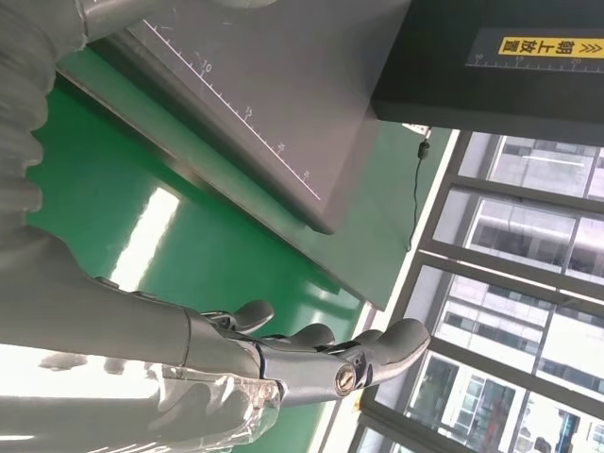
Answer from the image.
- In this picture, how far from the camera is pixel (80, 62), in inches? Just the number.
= 9.6
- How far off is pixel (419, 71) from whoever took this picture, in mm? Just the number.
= 462
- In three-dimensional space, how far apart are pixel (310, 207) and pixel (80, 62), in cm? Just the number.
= 24.3
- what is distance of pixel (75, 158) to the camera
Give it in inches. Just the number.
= 10.8
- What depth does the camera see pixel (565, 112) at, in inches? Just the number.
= 14.7
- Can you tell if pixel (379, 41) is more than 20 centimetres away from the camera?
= Yep
